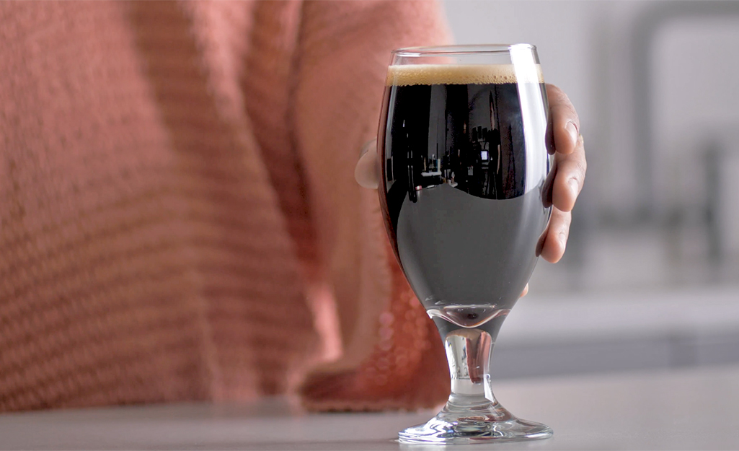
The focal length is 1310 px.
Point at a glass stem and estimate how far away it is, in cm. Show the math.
Pixel: (470, 366)
Edges: (468, 329), (471, 407)
Span in pixels = √((471 − 468)² + (407 − 329)²) = 78 px
Real span ≈ 3.5 cm
Distance = focal length × real span / span in pixels = 1310 × 3.5 / 78 = 58.8 cm
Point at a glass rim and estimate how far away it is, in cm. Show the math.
Pixel: (460, 50)
Edges: (391, 53), (535, 47)
Span in pixels = √((535 − 391)² + (53 − 47)²) = 144 px
Real span ≈ 6.2 cm
Distance = focal length × real span / span in pixels = 1310 × 6.2 / 144 = 56.4 cm
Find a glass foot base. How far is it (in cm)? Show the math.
Pixel: (474, 428)
Edges: (398, 434), (548, 426)
Span in pixels = √((548 − 398)² + (434 − 426)²) = 150 px
Real span ≈ 6.6 cm
Distance = focal length × real span / span in pixels = 1310 × 6.6 / 150 = 57.6 cm
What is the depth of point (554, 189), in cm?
58.6
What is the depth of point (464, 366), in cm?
58.2
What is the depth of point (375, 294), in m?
0.77
